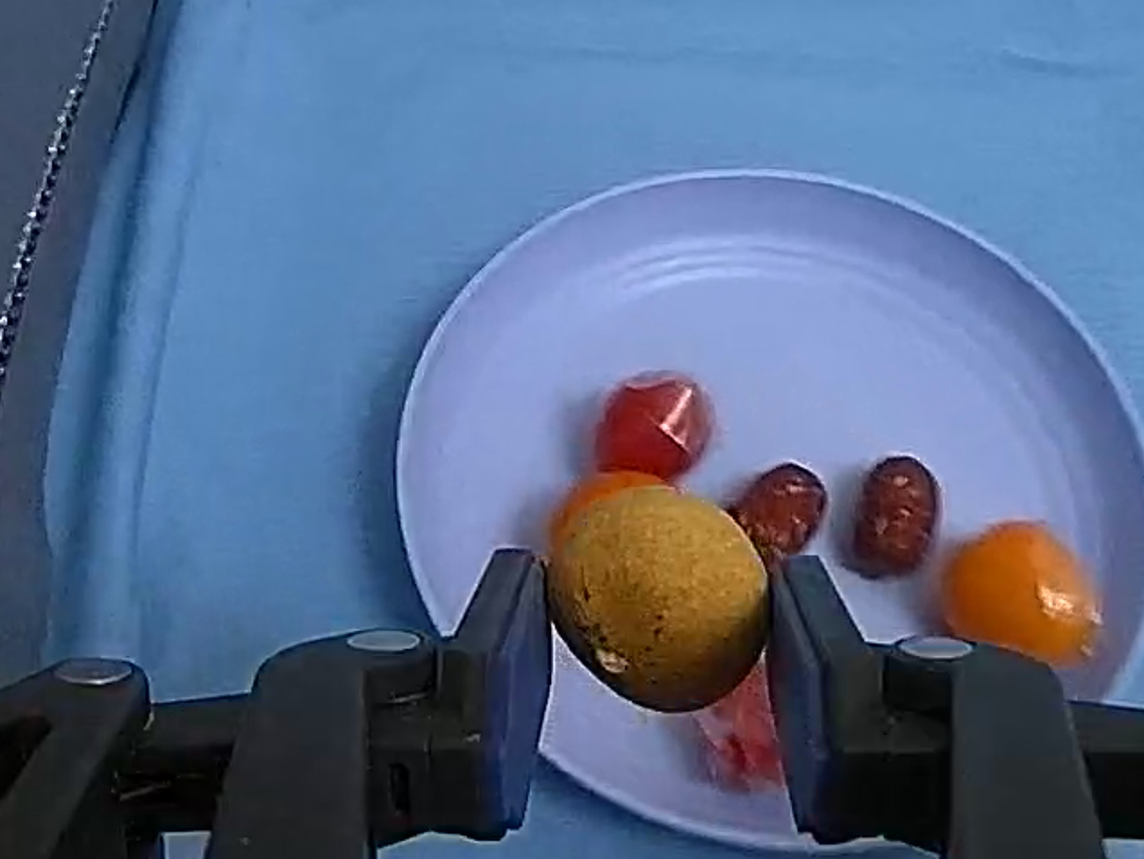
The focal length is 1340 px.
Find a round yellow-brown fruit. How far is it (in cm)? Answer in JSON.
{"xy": [660, 581], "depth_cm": 13.5}
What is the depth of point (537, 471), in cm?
34.3
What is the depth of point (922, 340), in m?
0.383
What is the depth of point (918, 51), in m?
0.481
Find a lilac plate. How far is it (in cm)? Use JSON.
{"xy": [839, 320], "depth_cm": 38.5}
